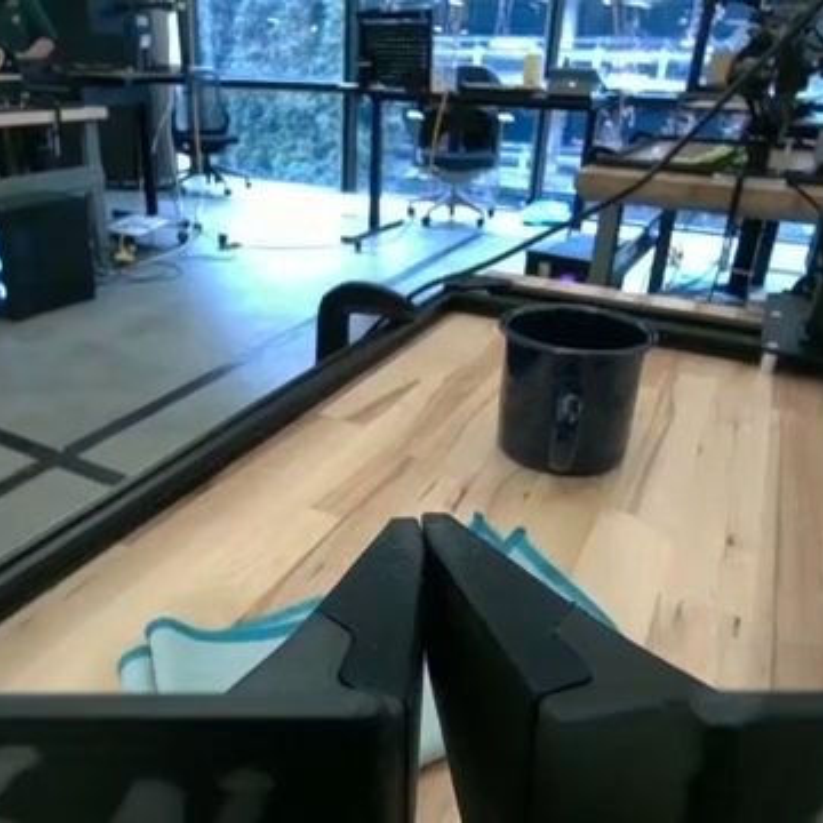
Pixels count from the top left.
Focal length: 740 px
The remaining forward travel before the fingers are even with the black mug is 35.0 cm.
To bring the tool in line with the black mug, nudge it right.
